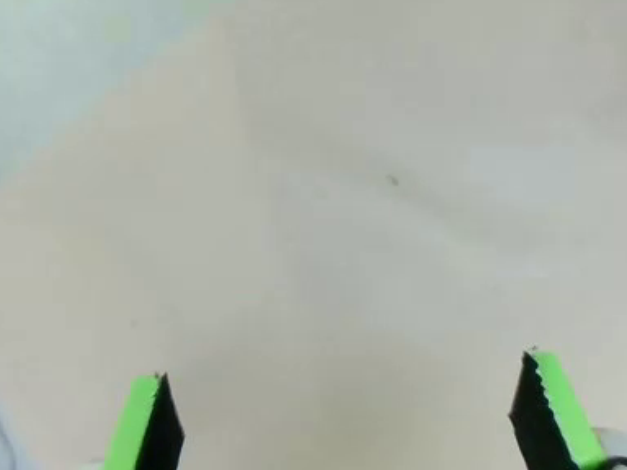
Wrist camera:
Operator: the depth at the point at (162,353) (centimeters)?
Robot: 38.1 centimetres
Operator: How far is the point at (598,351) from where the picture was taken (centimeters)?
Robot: 34.6 centimetres
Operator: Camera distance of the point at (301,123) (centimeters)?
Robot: 38.3 centimetres
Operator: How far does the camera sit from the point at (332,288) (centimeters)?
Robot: 37.1 centimetres
